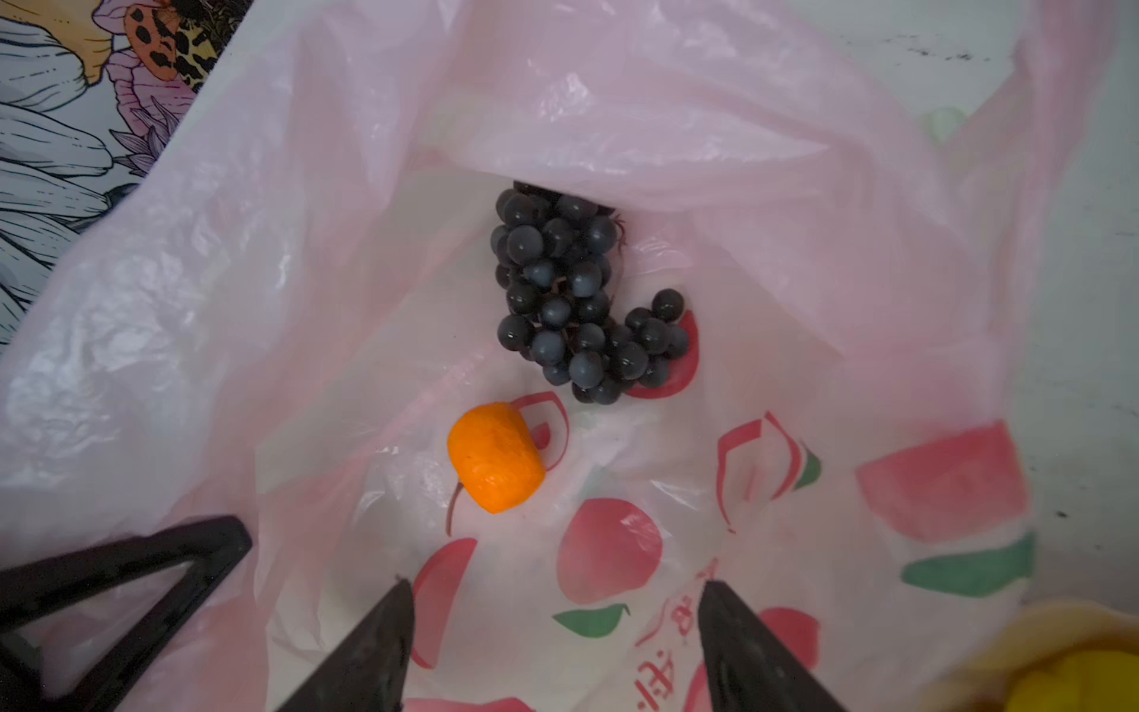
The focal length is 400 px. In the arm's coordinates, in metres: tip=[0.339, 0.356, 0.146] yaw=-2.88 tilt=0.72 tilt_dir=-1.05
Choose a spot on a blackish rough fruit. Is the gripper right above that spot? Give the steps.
Blackish rough fruit: pixel (666, 302)
Spot straight below the gripper: (612, 528)
Gap right in the image: about 0.034 m
Gap up in the image: about 0.111 m
Image right, in the arm's axes = (cos(yaw), sin(yaw)) = (cos(-2.88), sin(-2.88)) = (-0.966, -0.259)
Image up, in the arm's axes = (-sin(yaw), cos(yaw)) = (0.259, -0.966)
Move = gap right * image right + gap up * image up = 0.034 * (-0.966, -0.259) + 0.111 * (0.259, -0.966) = (-0.004, -0.116) m
Goal = tip + move = (0.339, 0.356) + (-0.004, -0.116) = (0.335, 0.240) m
Distance to move = sqrt((-0.004)^2 + (-0.116)^2) = 0.116 m
Lined up (within 0.02 m)? 0.116 >= 0.02, so no
